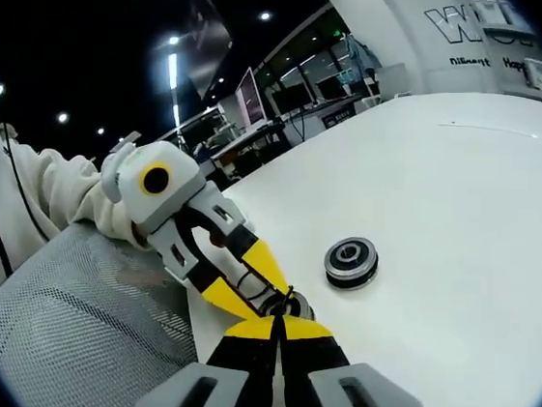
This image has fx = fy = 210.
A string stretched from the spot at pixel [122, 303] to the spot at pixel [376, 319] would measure 24.3 centimeters.
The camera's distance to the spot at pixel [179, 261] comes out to 15.5 centimeters.
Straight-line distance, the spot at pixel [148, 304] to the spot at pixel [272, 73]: 489.2 centimeters.
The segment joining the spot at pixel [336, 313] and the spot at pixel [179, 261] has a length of 13.2 centimeters.
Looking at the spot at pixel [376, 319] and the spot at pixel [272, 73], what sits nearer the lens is the spot at pixel [376, 319].
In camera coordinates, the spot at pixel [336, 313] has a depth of 12.6 centimeters.
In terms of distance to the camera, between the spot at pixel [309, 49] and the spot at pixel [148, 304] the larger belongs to the spot at pixel [309, 49].
